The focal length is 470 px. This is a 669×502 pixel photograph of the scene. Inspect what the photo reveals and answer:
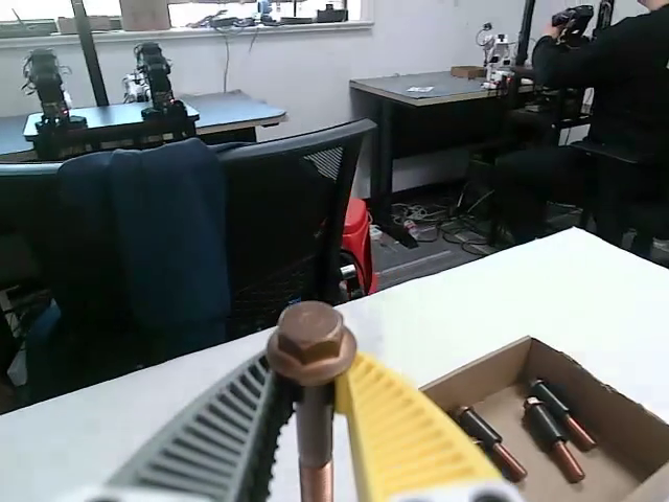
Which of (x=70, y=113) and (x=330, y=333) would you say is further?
(x=70, y=113)

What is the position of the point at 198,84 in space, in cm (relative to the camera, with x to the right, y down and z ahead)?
(-63.0, -76.6, 216.5)

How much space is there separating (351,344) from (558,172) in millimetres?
1950

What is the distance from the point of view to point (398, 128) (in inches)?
97.41

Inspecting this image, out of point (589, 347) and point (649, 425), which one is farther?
point (589, 347)

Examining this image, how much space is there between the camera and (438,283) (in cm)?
63.7

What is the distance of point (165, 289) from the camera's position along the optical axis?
0.55m

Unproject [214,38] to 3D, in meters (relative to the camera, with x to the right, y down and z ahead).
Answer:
(-0.541, -0.954, 2.116)

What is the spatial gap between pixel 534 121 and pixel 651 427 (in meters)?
1.96

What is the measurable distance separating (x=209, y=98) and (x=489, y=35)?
1557 mm

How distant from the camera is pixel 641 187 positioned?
1.63 metres

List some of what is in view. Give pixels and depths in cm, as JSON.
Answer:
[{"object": "bolt", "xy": [310, 342], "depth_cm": 10.5}]

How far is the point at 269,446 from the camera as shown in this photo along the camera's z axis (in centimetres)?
9.2

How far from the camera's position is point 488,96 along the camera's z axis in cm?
237.1

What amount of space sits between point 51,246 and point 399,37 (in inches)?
89.86

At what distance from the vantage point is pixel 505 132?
232.4 cm

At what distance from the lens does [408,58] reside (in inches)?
99.44
